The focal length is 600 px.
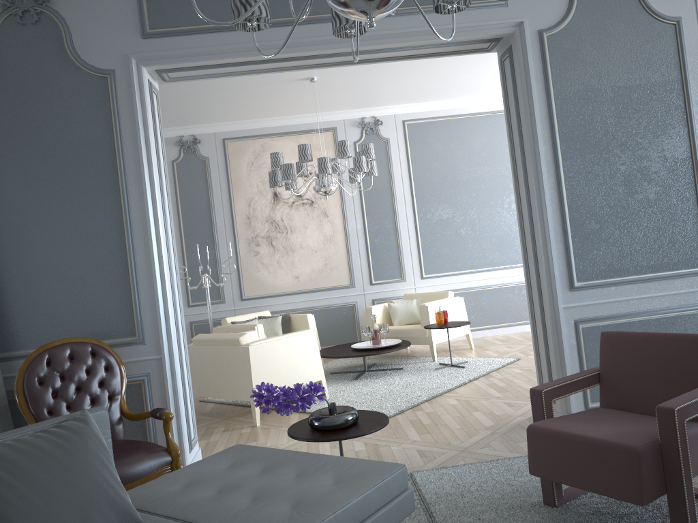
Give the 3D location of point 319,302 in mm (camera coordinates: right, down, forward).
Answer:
(-335, 586, 6834)

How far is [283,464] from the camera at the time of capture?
2091mm

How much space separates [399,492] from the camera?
1897mm

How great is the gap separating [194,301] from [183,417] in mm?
3691

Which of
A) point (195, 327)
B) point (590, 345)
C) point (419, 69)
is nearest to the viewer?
point (590, 345)

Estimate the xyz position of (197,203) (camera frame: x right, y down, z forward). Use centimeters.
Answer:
(-170, -53, 677)

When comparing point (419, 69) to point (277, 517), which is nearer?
point (277, 517)

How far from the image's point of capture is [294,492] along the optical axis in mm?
1826

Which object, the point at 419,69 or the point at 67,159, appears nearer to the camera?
the point at 67,159

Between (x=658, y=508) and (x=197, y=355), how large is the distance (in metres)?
3.27

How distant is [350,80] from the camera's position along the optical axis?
5730mm

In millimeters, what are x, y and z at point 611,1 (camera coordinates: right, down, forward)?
(1456, -1386, 3349)

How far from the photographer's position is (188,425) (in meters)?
3.23

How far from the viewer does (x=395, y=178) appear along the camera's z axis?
22.7 ft

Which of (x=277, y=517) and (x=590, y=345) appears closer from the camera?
(x=277, y=517)

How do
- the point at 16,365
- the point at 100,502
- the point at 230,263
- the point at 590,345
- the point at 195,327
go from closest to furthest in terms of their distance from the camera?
the point at 100,502 < the point at 16,365 < the point at 590,345 < the point at 230,263 < the point at 195,327

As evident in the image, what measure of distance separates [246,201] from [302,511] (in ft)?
17.7

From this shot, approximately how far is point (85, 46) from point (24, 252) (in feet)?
3.66

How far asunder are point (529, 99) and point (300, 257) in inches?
155

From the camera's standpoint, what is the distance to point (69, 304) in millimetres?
3117

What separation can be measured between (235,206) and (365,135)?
1.69m

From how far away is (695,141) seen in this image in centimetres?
334

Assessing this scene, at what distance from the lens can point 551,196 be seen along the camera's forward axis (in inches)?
130
